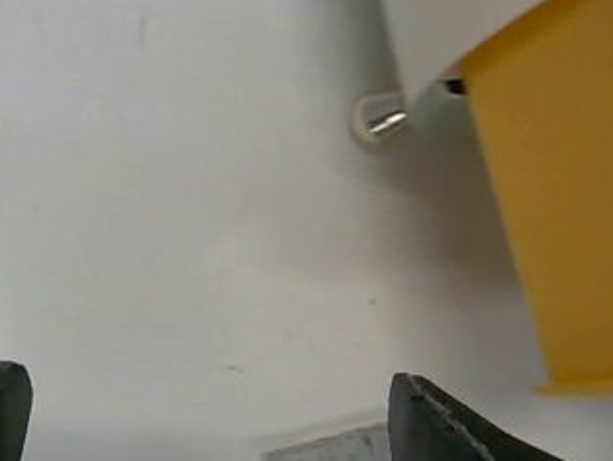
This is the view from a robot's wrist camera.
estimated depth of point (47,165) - 307mm
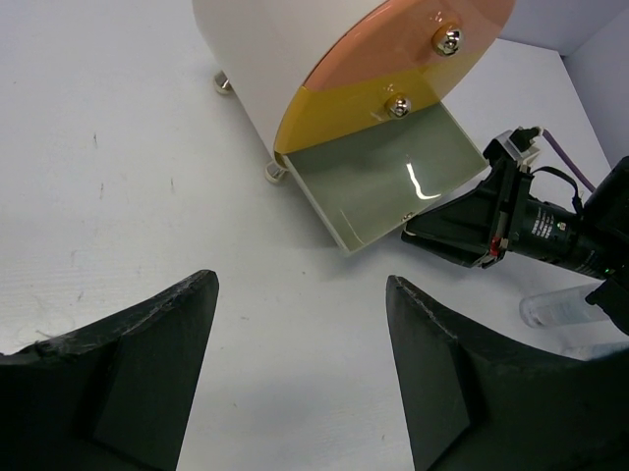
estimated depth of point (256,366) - 357mm
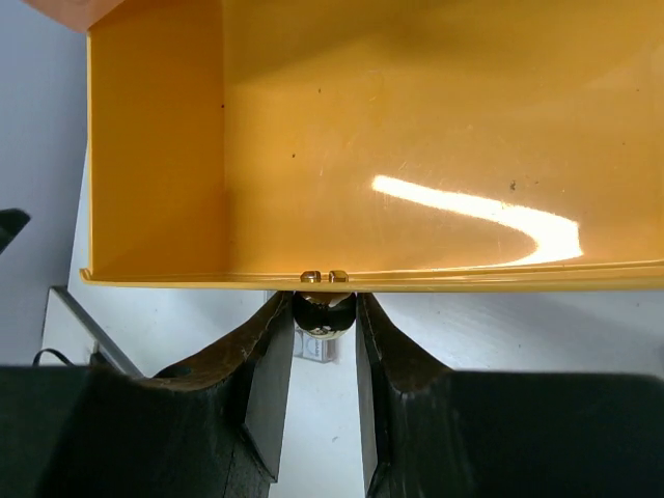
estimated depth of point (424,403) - 42mm
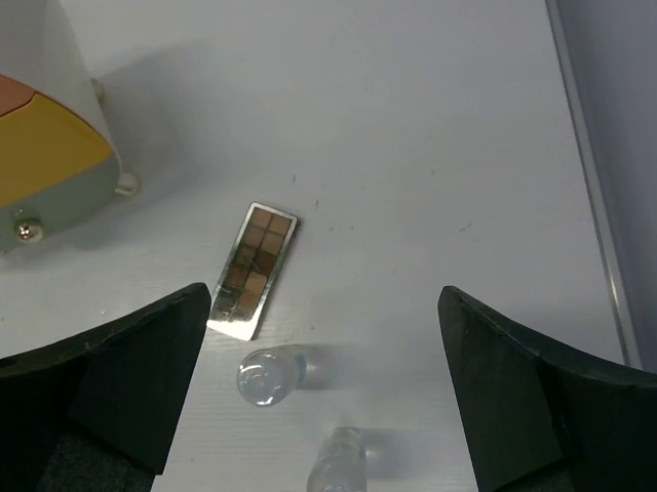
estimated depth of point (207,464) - 365mm
